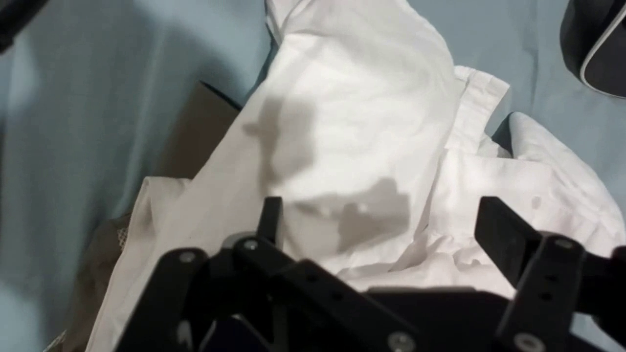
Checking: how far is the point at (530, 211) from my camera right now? 10.7 inches
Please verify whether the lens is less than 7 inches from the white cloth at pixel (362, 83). No
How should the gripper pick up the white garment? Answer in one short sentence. Pinch a raised fold of the fabric gently and lift it slowly.
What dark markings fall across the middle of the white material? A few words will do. Soft shadows of the gripper
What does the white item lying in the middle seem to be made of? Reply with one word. Fabric
